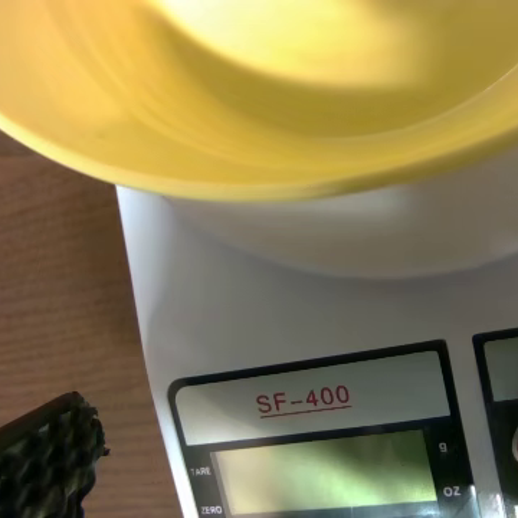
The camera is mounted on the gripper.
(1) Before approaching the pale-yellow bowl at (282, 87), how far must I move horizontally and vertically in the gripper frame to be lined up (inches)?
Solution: 0.2 to the left, then 2.5 up
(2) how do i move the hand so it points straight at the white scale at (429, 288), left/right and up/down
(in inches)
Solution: 1.0 to the right, then 0.9 up
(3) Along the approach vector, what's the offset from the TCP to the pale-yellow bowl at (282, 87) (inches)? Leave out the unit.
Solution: 1.0
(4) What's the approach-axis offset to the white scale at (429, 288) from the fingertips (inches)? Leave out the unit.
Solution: 0.6
